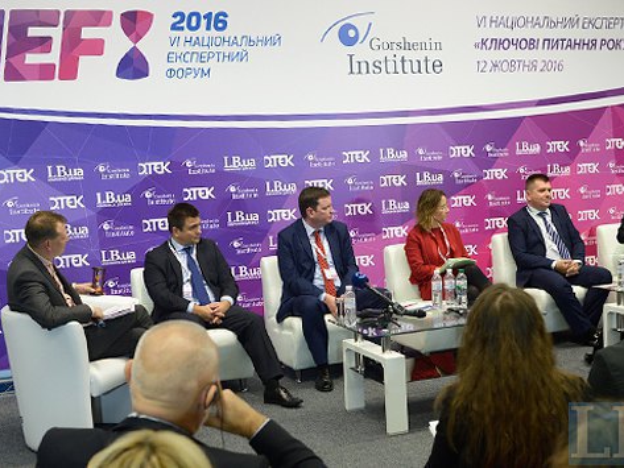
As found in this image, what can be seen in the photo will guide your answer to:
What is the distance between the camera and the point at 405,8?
20.6 ft

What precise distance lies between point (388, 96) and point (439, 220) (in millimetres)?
1153

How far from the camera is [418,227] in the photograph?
19.0 ft

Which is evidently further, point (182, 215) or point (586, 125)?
point (586, 125)

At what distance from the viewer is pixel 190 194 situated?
579cm

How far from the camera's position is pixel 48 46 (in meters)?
5.37

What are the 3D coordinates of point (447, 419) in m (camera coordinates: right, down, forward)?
(0.34, 0.46, 1.95)

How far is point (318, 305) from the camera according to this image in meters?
5.09

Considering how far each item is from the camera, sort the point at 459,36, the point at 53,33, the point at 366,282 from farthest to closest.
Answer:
the point at 459,36 > the point at 53,33 > the point at 366,282

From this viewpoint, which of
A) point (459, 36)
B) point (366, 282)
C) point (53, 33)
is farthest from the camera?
point (459, 36)

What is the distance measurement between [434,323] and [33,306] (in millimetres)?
2135

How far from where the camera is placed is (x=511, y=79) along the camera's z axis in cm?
665

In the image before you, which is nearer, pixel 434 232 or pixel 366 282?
pixel 366 282

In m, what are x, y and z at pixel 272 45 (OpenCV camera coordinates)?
(-0.30, -1.42, 5.92)

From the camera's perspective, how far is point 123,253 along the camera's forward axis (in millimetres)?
5645

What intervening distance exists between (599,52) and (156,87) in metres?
3.94

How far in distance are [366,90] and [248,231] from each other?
1454mm

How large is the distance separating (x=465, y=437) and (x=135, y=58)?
14.3 feet

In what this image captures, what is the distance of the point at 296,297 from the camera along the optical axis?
530cm

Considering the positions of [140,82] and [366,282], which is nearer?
[366,282]

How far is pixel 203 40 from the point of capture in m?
5.74

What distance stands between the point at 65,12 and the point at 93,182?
1173mm

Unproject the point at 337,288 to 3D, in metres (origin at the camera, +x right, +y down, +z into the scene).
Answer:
(0.17, 0.38, 5.47)
